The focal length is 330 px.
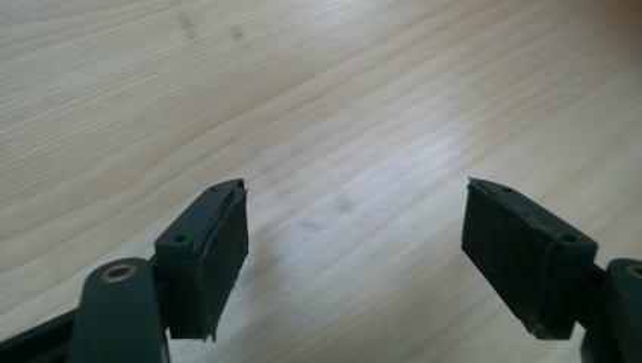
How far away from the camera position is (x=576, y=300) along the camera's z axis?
71 millimetres

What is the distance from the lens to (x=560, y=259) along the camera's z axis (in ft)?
0.225

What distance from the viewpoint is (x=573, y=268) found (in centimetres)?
6.9

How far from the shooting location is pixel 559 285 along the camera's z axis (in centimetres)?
7.0

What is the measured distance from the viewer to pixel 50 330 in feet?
0.194

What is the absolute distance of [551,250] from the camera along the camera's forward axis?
69 mm

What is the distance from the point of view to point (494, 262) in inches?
3.54

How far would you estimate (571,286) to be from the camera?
0.230 feet
